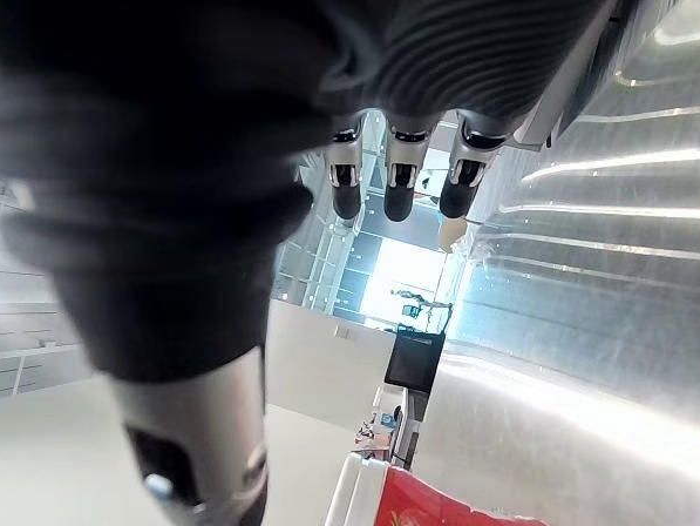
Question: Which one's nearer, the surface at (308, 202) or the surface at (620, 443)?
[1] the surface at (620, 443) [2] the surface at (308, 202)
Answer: 2

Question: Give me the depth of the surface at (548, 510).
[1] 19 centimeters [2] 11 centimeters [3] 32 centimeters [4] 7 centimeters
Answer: 1

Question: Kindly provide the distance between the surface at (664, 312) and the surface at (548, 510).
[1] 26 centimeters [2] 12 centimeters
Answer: 2

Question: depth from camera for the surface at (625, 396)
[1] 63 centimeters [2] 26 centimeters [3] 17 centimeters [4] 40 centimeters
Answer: 3

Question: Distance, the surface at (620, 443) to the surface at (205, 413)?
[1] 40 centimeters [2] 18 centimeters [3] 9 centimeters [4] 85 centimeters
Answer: 2

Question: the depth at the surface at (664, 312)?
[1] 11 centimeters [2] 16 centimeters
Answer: 2

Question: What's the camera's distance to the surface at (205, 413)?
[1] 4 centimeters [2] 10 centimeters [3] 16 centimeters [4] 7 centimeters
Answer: 4

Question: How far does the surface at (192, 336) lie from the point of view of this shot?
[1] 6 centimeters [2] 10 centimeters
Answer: 1

